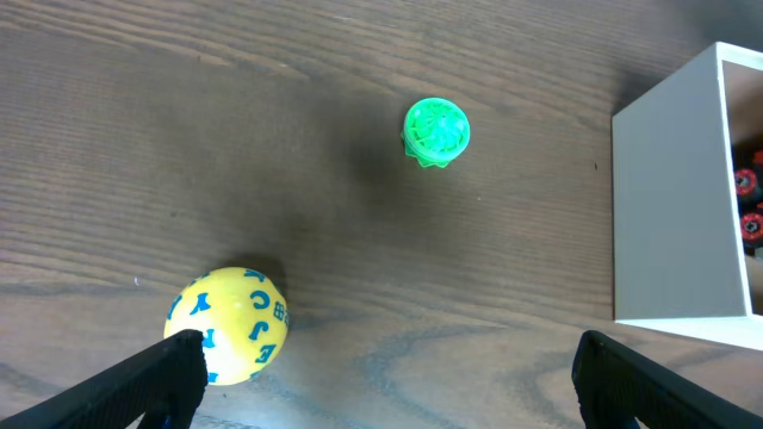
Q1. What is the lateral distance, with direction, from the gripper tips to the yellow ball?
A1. Left 80 mm.

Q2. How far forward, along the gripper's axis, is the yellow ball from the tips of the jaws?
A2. Around 89 mm.

